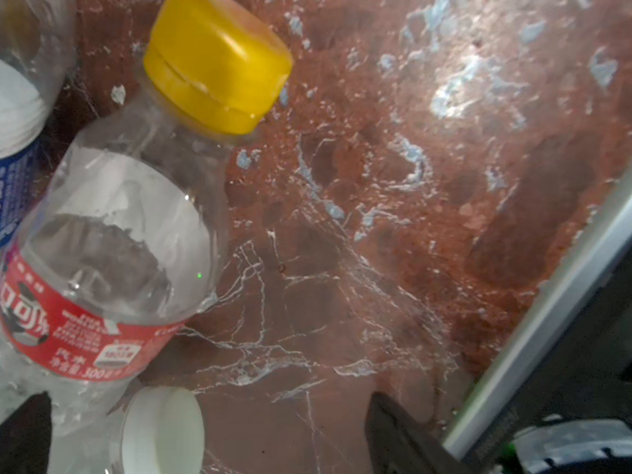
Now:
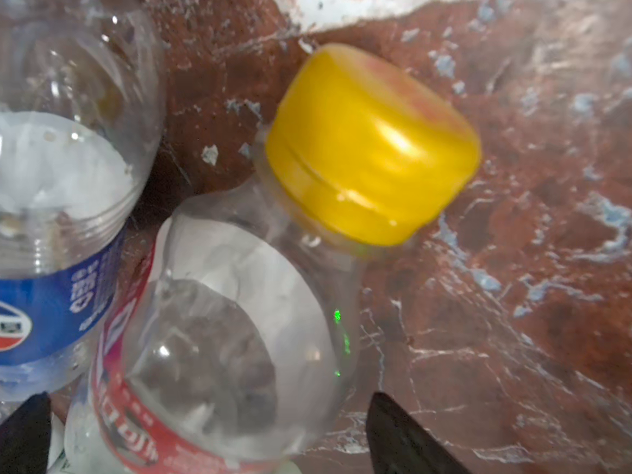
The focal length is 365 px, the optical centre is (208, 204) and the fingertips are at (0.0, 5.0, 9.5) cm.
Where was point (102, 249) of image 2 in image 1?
[11, 155]
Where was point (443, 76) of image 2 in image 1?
[295, 34]
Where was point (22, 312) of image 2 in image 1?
out of view
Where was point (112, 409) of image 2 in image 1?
[9, 292]
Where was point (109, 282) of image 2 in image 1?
[17, 204]
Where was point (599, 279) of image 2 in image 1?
[406, 205]
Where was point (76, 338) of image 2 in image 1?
out of view
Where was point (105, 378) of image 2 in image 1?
[5, 271]
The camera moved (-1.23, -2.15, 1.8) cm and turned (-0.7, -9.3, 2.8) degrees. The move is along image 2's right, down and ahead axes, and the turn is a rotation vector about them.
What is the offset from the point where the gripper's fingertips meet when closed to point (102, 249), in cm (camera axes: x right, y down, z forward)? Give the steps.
Same point in image 1: (11, 155)
Lens distortion: small
Corrected for the turn = (11, 155) rotated by (0.7, 9.3, -2.8) degrees = (80, 162)
Parallax in y = 162 - 249 = -87 px
Pixels from centre = 162 - 204 = -42 px
Depth = (focal length * move down - pixels from centre * move ahead) / parallax = (365 * (-2.15) - (-42) * 1.8) / (-87) = (-784.75 - (-75.6)) / (-87) = -709.15 / (-87) = 8.2 cm
Right of the camera = (x - centre x) * depth / focal length = (102 - 208) * 8.2 / 365 = -2.4 cm
Down from the camera = (y - centre y) * depth / focal length = (249 - 204) * 8.2 / 365 = 1.0 cm
Offset = (right, down, depth) - fingertips = (-2.4, 1.0, 8.2) - (0.0, 5.0, 9.5) = (-2.4, -4.0, -1.3) cm
Between the fingers? no
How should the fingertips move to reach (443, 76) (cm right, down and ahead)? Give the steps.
Same point in image 1: (295, 34)
Lens distortion: small
Corrected for the turn = (295, 34) rotated by (0.7, 9.3, -2.8) degrees = (352, 14)
Parallax in x = 352 - 443 = -91 px
Pixels from centre = 352 - 208 = 144 px
Depth = (focal length * move right - pixels from centre * move ahead) / parallax = (365 * (-1.23) - 144 * 1.8) / (-91) = (-448.95 - 259.2) / (-91) = -708.15 / (-91) = 7.8 cm
Right of the camera = (x - centre x) * depth / focal length = (443 - 208) * 7.8 / 365 = 5.0 cm
Down from the camera = (y - centre y) * depth / focal length = (76 - 204) * 7.8 / 365 = -2.7 cm
Offset = (right, down, depth) - fingertips = (5.0, -2.7, 7.8) - (0.0, 5.0, 9.5) = (5.0, -7.7, -1.7) cm
Between the fingers? no
